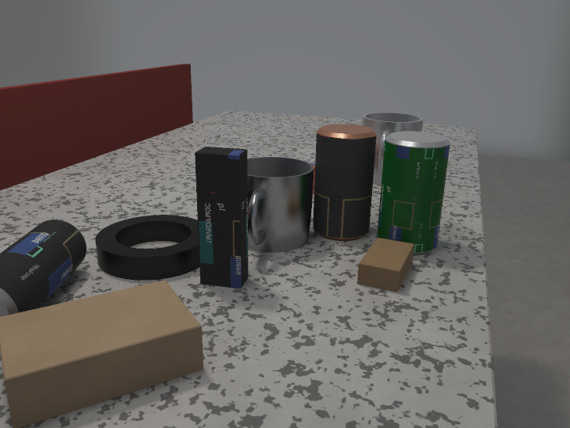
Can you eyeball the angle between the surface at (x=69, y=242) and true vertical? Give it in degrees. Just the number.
32

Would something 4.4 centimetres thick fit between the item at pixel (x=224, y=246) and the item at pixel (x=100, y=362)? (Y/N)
Y.

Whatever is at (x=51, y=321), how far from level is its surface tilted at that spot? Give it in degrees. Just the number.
0

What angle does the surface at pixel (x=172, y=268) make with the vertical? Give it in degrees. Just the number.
0

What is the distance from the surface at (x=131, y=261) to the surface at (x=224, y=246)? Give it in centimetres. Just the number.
9.2

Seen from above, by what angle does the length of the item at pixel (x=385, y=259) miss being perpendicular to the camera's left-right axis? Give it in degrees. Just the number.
23

